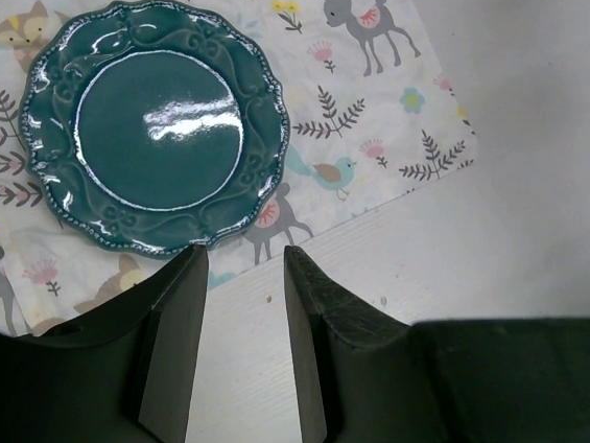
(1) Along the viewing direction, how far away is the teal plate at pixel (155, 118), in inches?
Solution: ~12.9 in
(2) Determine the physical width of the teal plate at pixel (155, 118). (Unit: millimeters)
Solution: ~199 mm
